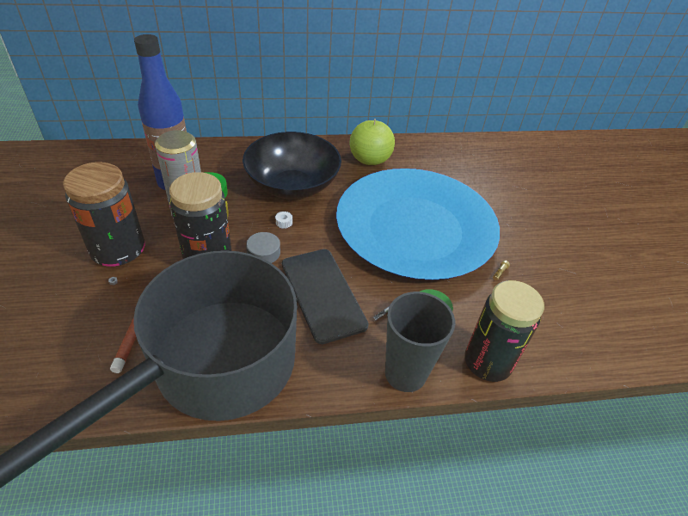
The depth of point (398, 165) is 0.914 metres.
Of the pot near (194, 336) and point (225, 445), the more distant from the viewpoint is point (225, 445).
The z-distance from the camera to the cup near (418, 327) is 0.599 metres.
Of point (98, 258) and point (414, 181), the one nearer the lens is point (98, 258).
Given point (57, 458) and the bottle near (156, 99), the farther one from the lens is point (57, 458).
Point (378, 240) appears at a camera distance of 0.774 metres.
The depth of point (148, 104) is 0.723 metres.
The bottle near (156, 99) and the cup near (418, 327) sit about 0.473 metres from each other.
